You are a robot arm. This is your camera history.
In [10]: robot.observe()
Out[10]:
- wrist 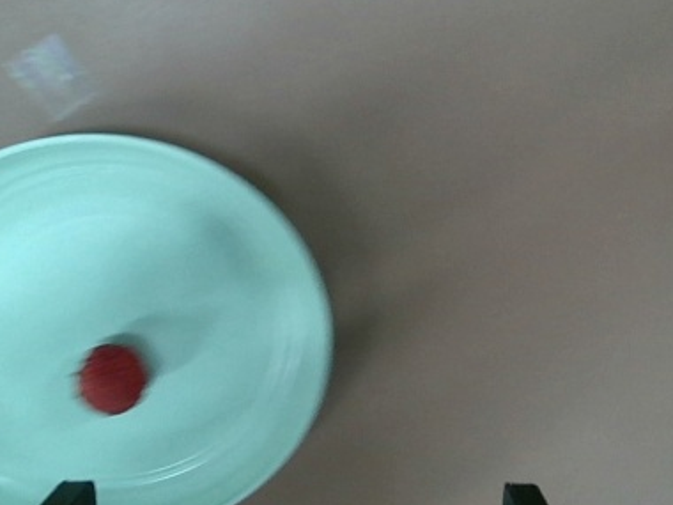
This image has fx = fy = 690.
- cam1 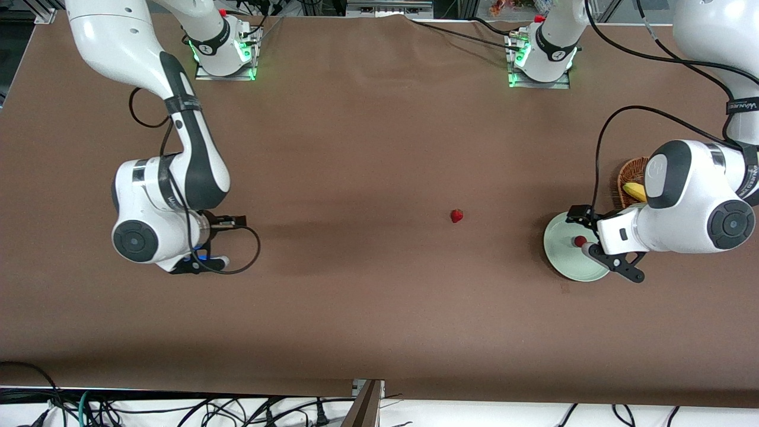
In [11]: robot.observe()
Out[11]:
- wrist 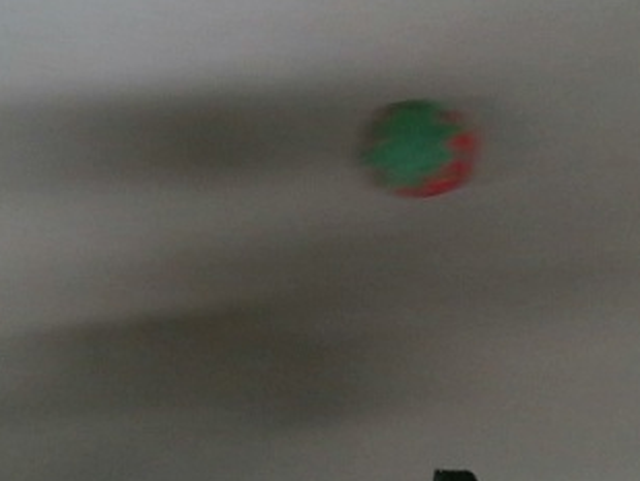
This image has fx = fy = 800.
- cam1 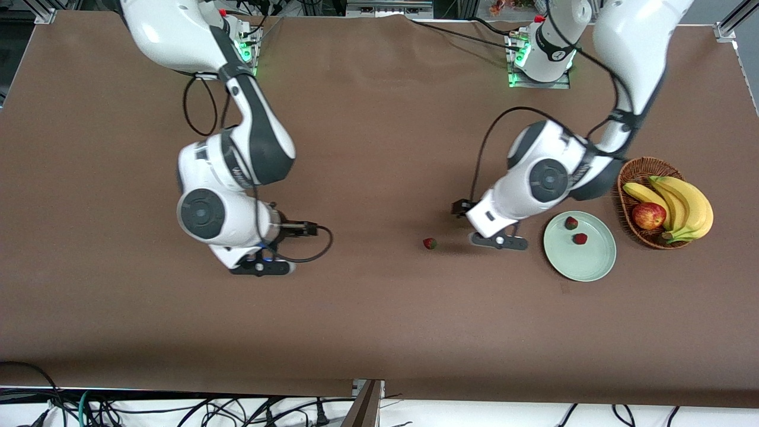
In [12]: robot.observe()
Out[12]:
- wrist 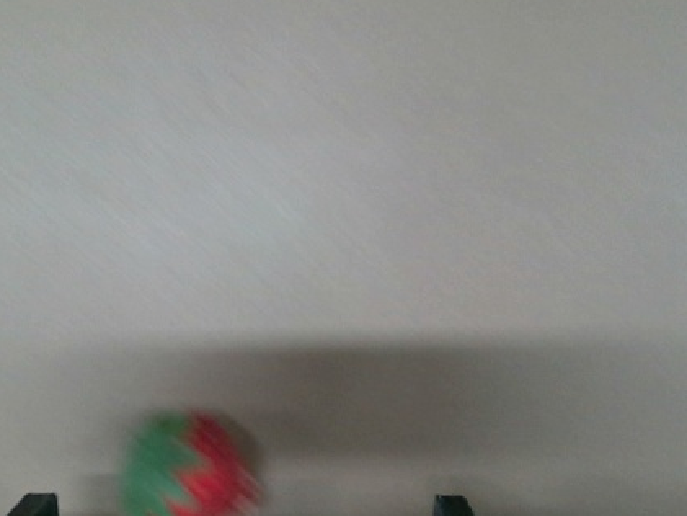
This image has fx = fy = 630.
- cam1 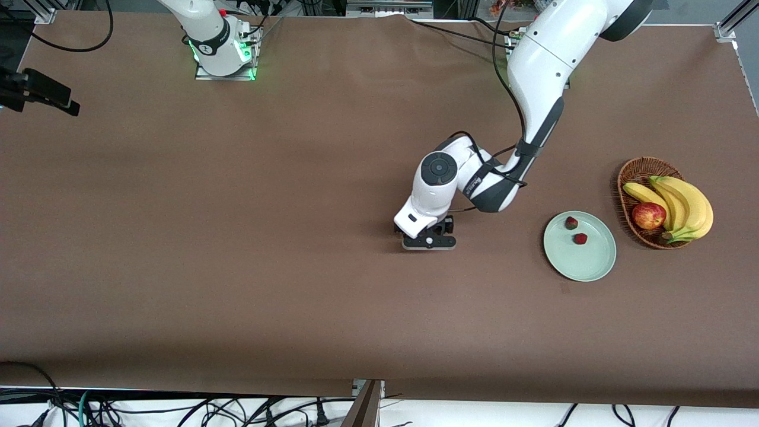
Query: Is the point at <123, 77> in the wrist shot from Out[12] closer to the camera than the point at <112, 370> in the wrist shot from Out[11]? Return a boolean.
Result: true
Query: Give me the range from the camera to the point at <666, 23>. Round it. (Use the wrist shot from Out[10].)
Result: ~33 cm
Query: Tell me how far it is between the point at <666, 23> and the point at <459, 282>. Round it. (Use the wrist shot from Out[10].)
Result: ~16 cm
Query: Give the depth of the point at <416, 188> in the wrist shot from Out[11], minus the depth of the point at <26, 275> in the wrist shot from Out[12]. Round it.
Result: 10 cm
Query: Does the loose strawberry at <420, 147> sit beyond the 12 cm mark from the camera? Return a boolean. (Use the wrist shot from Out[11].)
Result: true
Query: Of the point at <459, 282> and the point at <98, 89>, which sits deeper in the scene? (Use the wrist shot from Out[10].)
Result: the point at <459, 282>
